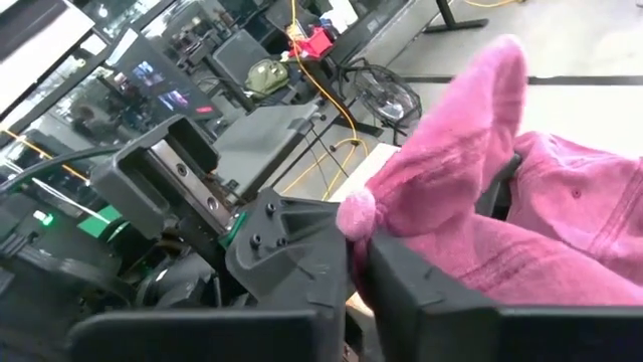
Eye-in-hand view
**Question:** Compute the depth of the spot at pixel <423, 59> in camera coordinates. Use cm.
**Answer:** 303.3 cm

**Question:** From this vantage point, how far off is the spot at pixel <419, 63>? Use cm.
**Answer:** 302.6 cm

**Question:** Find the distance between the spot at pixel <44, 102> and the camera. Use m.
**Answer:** 3.146 m

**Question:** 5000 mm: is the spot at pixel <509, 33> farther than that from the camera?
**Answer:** no

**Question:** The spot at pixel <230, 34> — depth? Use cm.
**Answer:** 353.7 cm

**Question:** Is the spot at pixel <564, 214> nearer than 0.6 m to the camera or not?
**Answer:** yes

